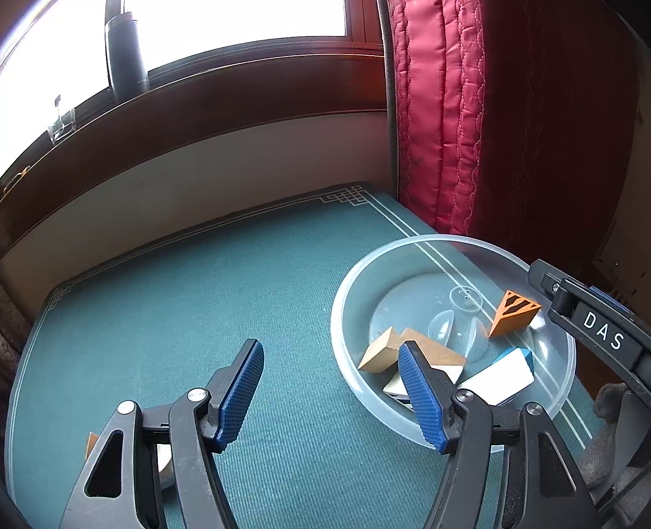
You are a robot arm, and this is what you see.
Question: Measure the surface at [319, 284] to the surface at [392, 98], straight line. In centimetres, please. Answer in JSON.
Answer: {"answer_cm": 29.7}

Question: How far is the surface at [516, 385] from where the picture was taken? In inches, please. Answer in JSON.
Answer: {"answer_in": 5.0}

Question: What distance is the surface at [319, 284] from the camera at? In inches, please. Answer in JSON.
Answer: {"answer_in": 11.1}

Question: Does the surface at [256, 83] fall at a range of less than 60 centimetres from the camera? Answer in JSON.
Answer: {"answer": true}

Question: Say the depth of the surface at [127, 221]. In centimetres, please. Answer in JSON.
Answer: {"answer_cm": 37.2}

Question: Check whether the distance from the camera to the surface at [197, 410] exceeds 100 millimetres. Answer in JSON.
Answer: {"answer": false}

